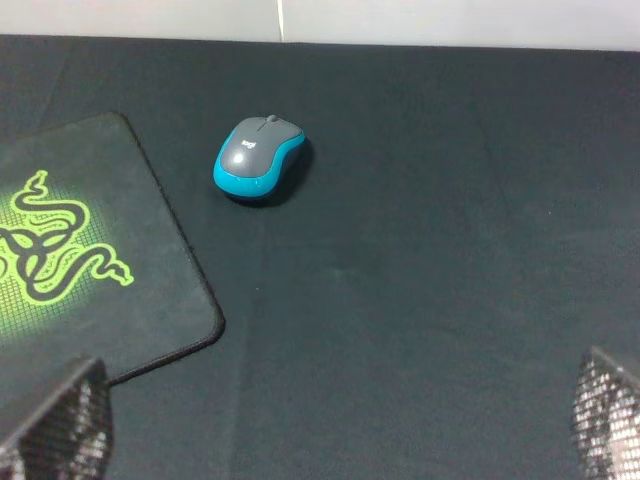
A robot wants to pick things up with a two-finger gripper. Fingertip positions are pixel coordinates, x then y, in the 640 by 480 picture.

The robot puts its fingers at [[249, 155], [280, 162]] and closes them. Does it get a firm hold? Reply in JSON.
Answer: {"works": false, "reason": "too_narrow"}

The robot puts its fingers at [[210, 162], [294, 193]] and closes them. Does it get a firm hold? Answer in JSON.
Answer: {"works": true}

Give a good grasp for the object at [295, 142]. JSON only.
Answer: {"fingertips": [[212, 156], [303, 185]]}

